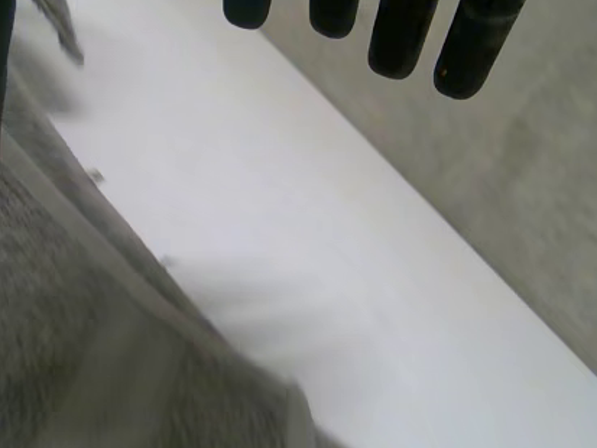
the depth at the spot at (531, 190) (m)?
Approximately 0.569 meters.

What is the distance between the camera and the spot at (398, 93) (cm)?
Roughly 64.8 centimeters.

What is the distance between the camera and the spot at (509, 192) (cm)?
Estimated at 58.1 centimeters.

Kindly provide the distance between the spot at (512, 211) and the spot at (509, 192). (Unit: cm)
~1.9 centimeters

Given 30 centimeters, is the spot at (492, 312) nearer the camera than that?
No.

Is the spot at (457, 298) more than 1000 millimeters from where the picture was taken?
No.

